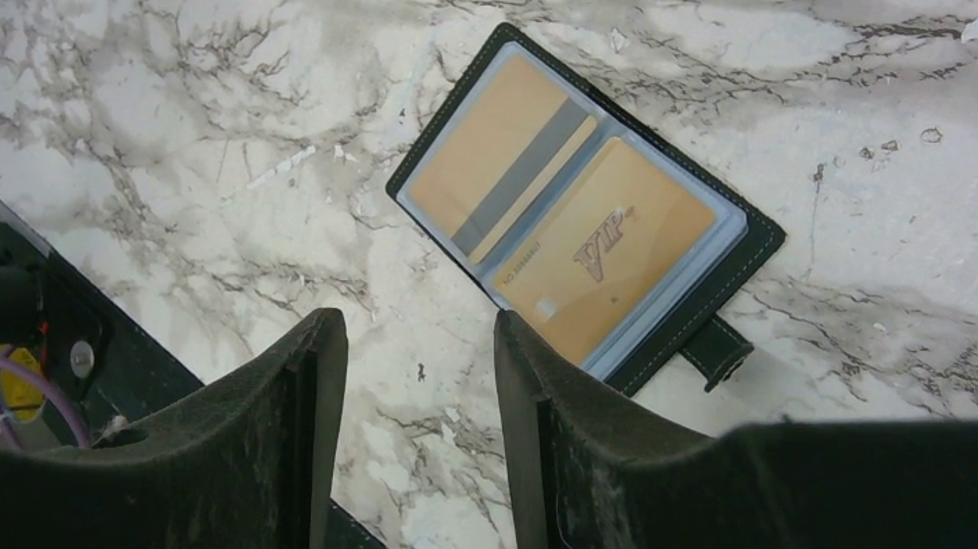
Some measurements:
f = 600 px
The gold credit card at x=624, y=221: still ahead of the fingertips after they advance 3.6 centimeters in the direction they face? yes
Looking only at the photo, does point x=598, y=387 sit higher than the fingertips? No.
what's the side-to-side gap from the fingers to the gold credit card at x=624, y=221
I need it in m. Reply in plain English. The TCP must translate sideways to align with the gold credit card at x=624, y=221, by 0.082 meters right.
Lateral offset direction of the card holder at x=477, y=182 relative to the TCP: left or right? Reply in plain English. The card holder at x=477, y=182 lies to the gripper's right.
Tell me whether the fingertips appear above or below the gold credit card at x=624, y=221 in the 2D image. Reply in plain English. In the 2D image, the fingertips are below the gold credit card at x=624, y=221.
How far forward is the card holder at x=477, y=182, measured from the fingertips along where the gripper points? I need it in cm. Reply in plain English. Projected onto the approach axis, the distance from the fingertips to the card holder at x=477, y=182 comes to 12.3 centimeters.
